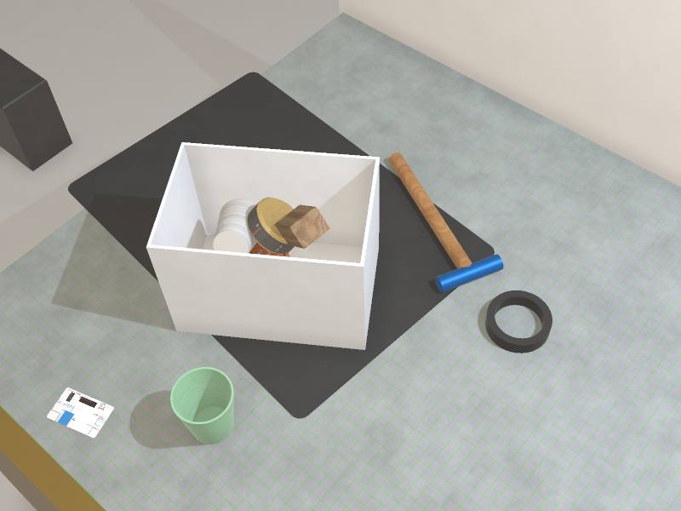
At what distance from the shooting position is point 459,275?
133.9cm

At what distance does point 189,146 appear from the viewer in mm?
1263

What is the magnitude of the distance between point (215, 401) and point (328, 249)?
12.97 inches

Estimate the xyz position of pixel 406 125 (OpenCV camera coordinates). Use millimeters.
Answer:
(124, -245, 1580)

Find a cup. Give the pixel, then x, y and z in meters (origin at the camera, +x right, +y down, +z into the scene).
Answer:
[204,404], at (-0.200, 0.218, 1.232)

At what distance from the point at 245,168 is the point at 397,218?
0.300m

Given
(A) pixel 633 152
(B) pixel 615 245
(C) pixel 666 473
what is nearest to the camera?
(C) pixel 666 473

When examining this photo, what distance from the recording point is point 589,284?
1352 mm

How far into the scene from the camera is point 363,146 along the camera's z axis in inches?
61.05

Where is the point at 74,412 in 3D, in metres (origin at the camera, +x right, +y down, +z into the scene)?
(-0.396, 0.234, 1.246)

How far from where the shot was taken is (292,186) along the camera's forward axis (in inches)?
51.39

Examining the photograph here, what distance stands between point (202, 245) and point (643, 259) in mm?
732

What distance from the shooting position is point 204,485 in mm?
1173

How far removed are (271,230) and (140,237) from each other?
0.330 meters

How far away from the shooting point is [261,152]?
1.253 meters

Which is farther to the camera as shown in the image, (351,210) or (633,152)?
(633,152)

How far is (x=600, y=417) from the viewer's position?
3.983ft

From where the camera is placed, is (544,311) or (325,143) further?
(325,143)
